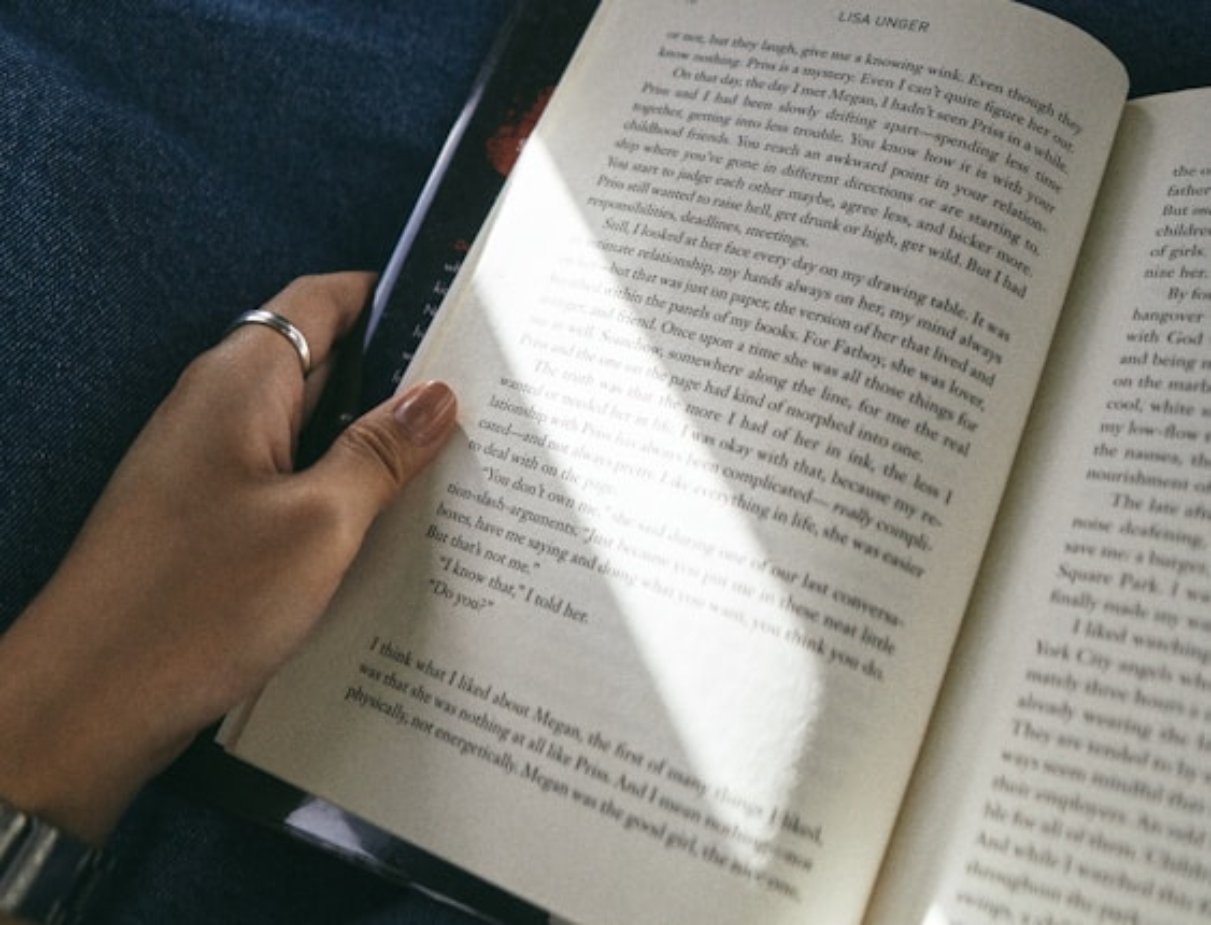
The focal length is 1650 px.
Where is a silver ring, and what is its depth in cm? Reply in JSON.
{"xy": [280, 330], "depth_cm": 37.3}
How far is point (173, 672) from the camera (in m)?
0.331
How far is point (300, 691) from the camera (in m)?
0.351
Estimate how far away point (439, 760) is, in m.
0.339
